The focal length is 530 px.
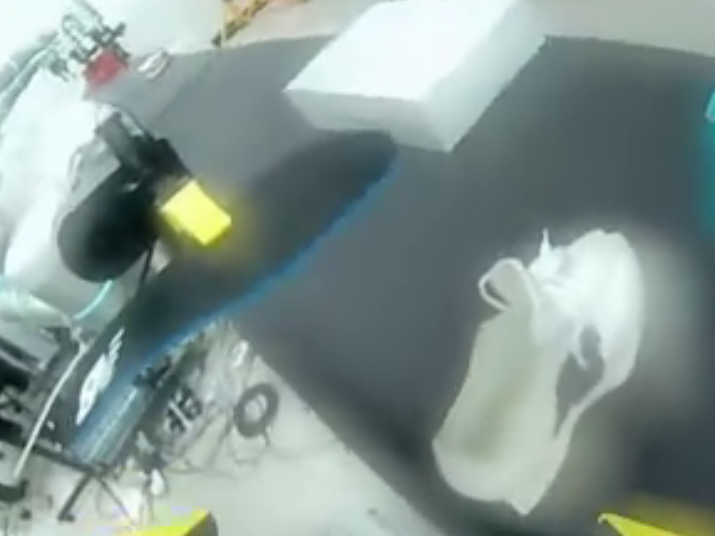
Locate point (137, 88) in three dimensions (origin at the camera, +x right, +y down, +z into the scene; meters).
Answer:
(-1.124, -0.934, 2.400)

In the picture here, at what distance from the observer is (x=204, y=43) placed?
4.485 metres

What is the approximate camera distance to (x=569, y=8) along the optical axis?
2.171m

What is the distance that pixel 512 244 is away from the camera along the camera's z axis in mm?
586

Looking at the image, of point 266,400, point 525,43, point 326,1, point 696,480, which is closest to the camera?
point 696,480

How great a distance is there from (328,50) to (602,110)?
543mm

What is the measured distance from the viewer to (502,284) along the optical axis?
397 millimetres

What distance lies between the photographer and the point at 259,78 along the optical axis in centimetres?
137.5

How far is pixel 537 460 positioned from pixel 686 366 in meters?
0.166

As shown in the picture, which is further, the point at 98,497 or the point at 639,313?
the point at 98,497

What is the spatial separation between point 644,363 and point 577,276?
10.5 cm

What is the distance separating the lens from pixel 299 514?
1.408 meters

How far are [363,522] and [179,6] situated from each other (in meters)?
4.590

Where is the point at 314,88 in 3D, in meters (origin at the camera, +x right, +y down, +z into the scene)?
(-0.080, -0.316, 0.880)

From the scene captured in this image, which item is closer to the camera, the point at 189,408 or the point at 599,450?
the point at 599,450

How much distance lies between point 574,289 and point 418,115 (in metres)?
0.380

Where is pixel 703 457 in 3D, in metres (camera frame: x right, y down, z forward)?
(0.288, 0.152, 0.345)

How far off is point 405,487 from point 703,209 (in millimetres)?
433

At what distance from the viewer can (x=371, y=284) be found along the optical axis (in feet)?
2.216

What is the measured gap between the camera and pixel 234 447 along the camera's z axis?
171.4 cm

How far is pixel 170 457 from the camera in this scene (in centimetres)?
186.0

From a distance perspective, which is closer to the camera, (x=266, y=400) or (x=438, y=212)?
(x=438, y=212)

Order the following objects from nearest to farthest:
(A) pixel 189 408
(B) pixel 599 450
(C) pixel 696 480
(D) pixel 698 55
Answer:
(C) pixel 696 480
(B) pixel 599 450
(D) pixel 698 55
(A) pixel 189 408
